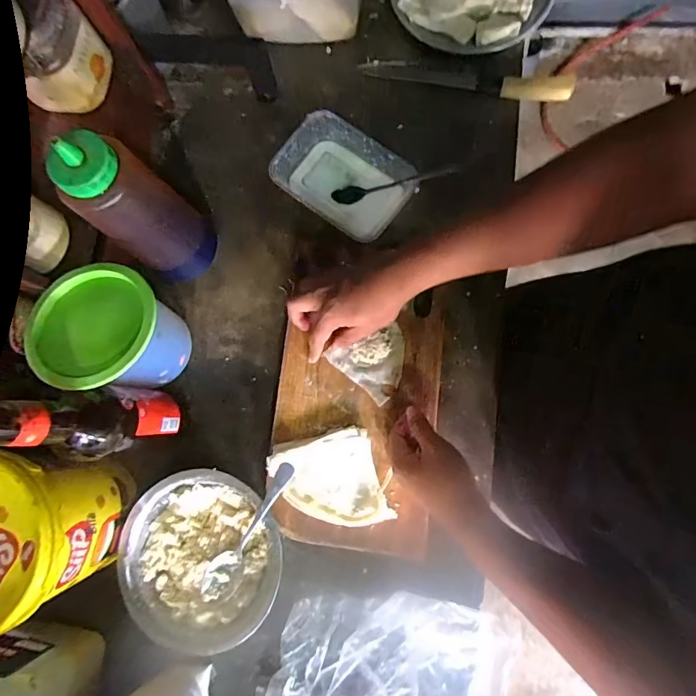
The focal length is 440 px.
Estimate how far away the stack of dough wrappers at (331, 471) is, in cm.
49.6
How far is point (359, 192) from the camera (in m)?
0.55
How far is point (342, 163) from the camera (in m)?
0.55
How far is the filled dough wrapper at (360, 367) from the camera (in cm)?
52.3
